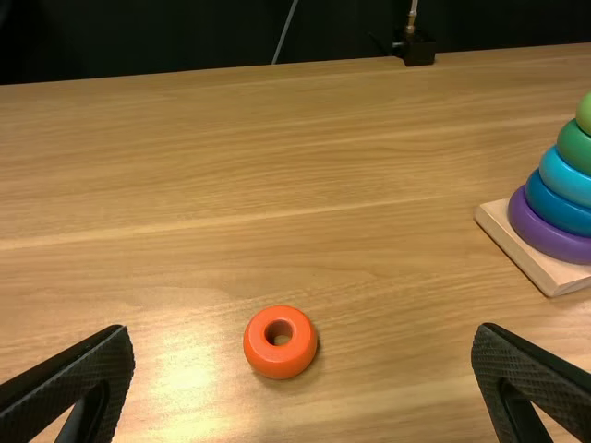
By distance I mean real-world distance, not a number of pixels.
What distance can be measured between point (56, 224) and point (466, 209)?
358 mm

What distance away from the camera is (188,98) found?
1.601ft

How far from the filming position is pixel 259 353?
0.660 ft

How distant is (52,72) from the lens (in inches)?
23.02

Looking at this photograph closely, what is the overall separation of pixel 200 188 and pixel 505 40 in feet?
2.152

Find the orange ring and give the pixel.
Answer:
[282,342]

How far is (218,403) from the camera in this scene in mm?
201

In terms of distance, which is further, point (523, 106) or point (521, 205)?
point (523, 106)

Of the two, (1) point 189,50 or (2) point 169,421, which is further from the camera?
(1) point 189,50

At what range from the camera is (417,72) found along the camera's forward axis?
0.536 m

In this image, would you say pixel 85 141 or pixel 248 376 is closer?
pixel 248 376

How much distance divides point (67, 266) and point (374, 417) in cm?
24.5

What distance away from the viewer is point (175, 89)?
20.13 inches

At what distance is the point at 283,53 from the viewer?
622mm

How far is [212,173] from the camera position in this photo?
0.360 m

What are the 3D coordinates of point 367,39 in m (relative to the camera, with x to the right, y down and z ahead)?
(0.120, -0.316, 0.628)

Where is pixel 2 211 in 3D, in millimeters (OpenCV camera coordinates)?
(-270, -7, 325)

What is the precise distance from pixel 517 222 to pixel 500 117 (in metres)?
0.229
